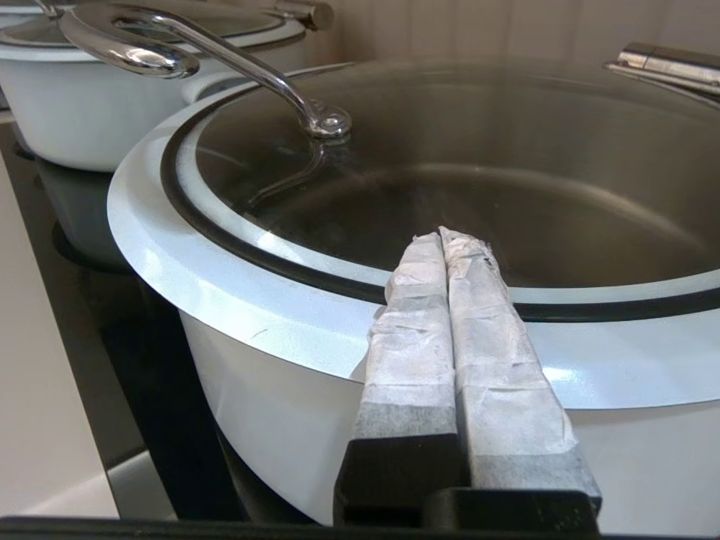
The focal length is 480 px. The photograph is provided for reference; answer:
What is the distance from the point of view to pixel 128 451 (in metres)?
0.236

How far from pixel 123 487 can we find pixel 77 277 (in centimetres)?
19.3

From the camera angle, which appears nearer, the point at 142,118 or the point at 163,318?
the point at 163,318

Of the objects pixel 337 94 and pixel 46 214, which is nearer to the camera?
pixel 337 94

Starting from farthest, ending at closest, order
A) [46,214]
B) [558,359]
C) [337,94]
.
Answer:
[46,214], [337,94], [558,359]

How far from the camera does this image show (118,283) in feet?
1.157

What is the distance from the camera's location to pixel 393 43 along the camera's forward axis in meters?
0.581

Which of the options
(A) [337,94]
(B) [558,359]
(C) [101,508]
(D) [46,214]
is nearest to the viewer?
(B) [558,359]

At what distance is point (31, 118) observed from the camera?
1.584ft

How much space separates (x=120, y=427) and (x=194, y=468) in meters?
0.049

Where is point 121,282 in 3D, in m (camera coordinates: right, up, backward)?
(-0.168, -0.009, -0.354)

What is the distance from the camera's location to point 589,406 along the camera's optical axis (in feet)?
0.375

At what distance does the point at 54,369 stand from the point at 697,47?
1.534 feet

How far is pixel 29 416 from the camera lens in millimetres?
259

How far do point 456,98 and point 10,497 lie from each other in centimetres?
34.9

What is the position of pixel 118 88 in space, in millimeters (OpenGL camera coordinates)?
(-213, 160, -443)

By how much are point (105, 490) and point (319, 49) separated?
645 mm

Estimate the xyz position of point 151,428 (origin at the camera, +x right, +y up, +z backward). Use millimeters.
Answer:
(-103, -79, -247)

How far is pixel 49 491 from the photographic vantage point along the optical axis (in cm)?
22.3

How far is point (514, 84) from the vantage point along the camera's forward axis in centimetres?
35.2

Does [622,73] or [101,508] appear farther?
[622,73]

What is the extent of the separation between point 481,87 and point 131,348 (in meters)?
0.298

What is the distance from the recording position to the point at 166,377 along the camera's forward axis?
27.6 centimetres
